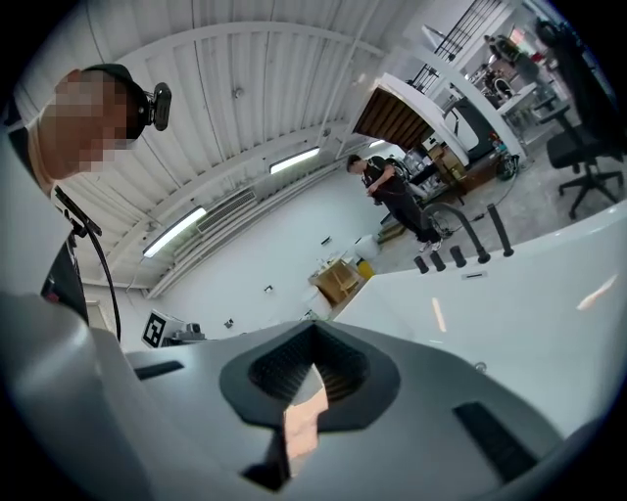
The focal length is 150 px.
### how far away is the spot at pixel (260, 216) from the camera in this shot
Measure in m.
Approximately 3.292 meters.

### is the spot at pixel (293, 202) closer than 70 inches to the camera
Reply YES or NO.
NO.

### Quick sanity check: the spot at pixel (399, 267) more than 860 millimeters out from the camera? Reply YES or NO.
YES.

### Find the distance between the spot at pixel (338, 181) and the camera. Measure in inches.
Approximately 167.5 inches.

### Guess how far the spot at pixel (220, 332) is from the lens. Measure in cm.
Approximately 248.6 centimeters.

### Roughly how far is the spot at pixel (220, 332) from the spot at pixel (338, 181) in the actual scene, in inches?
Approximately 191.9 inches.

